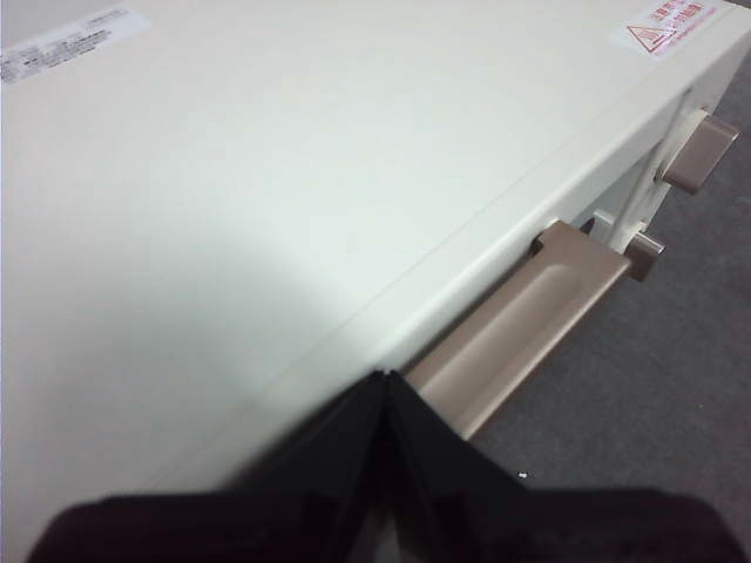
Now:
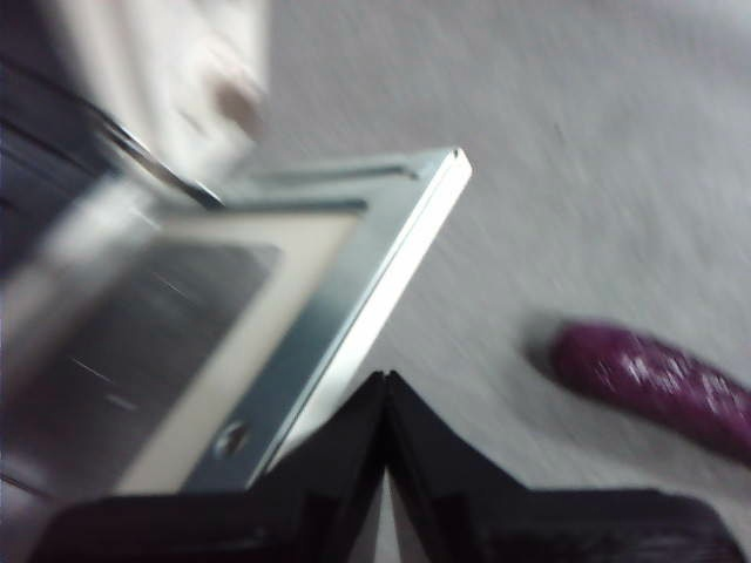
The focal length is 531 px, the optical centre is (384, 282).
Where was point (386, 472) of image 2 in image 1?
on the gripper
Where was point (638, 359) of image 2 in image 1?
out of view
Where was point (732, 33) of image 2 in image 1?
out of view
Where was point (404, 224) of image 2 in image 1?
out of view
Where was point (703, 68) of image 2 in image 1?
out of view
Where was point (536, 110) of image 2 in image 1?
out of view
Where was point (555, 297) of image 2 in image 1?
out of view
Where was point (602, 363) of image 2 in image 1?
out of view
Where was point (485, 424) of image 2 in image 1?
out of view
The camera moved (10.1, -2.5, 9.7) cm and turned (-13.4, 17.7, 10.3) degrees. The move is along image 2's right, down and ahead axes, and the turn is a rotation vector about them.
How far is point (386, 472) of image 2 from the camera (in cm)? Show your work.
In image 1: it moves with the camera, so can't triangulate
Depth by eye ≈ 12.0 cm
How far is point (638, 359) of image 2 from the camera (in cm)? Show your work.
In image 1: out of view, so can't triangulate
Depth by eye ≈ 25.2 cm
